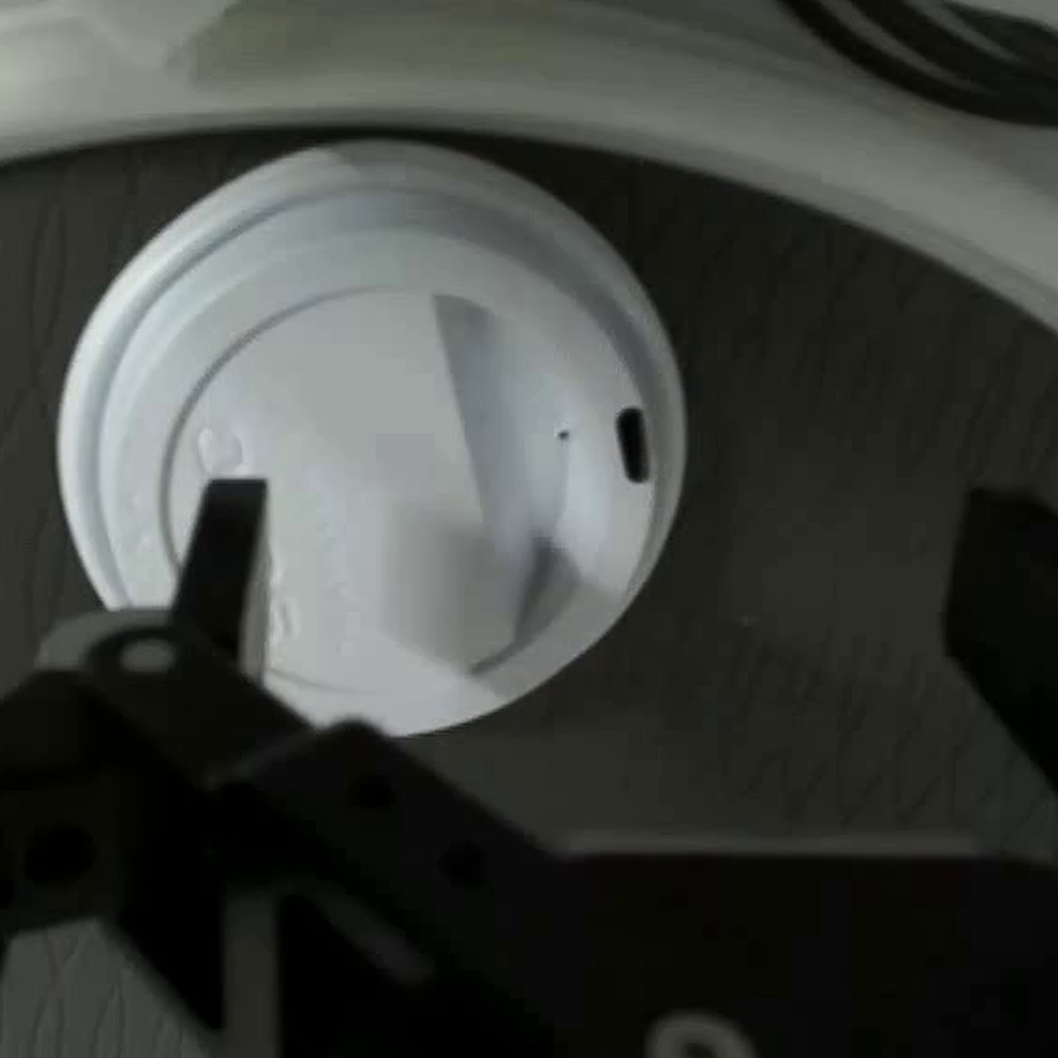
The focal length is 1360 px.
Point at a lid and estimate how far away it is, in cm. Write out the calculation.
Location: (346, 463)
Edge pixels: (115, 282), (649, 576)
Size in pixels = √((649 - 115)² + (576 - 282)²) = 610 px
Physical size ≈ 8.6 cm
Depth = focal length · physical size / size in pixels = 1360 · 8.6 / 610 = 19.2 cm
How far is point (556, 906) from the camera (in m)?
0.079
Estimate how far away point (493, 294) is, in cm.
18.1
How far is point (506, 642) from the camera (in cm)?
19.5
